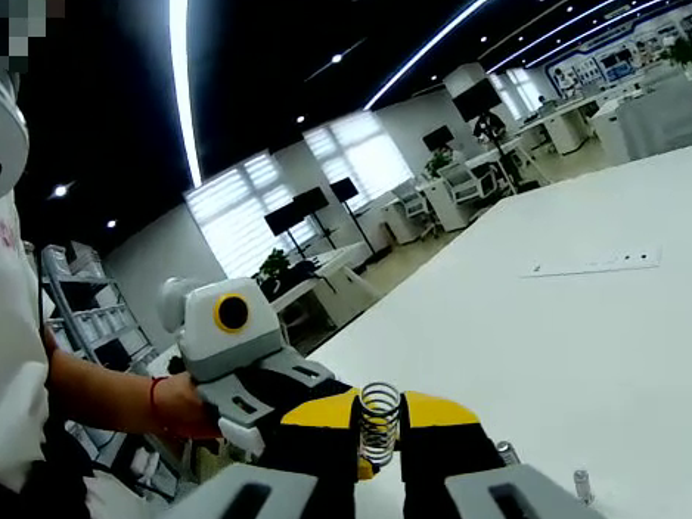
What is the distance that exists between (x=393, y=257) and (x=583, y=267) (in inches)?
175.94

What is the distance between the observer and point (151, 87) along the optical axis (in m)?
2.232

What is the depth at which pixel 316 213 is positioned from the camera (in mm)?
5128

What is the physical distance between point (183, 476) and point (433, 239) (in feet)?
13.866

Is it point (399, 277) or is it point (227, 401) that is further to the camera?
point (399, 277)

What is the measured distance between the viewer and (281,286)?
2.352 meters

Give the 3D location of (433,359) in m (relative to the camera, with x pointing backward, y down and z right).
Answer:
(-0.511, 0.176, 0.149)

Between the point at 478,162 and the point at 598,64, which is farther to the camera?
the point at 598,64

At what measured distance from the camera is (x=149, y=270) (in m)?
4.078

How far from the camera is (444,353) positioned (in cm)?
50.5

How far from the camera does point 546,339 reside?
1.200ft

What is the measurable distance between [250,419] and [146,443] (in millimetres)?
2281

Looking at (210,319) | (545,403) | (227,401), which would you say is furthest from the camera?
(545,403)

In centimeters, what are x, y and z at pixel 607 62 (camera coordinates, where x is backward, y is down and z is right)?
(-393.5, -438.5, 562.7)

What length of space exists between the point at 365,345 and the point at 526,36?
699.7 centimetres

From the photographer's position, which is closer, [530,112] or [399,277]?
[399,277]

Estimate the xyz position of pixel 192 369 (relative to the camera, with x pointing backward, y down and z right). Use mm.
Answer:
(-190, 77, -109)

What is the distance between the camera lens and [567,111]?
3667 mm

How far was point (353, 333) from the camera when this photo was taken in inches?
32.82

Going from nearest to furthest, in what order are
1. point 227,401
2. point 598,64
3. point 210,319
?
point 227,401, point 210,319, point 598,64

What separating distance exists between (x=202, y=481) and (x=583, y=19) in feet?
30.918

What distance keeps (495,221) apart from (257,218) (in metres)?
4.251

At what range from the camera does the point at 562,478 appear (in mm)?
178
